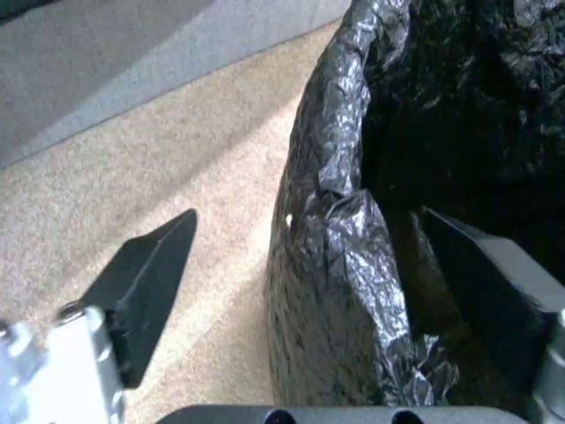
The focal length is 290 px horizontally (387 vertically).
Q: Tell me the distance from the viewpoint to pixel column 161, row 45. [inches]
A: Approx. 14.1 in.
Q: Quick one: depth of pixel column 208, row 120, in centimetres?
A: Approx. 42.1 cm.
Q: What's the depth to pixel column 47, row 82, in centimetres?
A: Approx. 30.1 cm.
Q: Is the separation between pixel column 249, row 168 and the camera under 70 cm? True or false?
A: True.
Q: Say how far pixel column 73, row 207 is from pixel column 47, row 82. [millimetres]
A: Approx. 106 mm.
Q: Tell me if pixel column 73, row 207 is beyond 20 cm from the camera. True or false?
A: True.
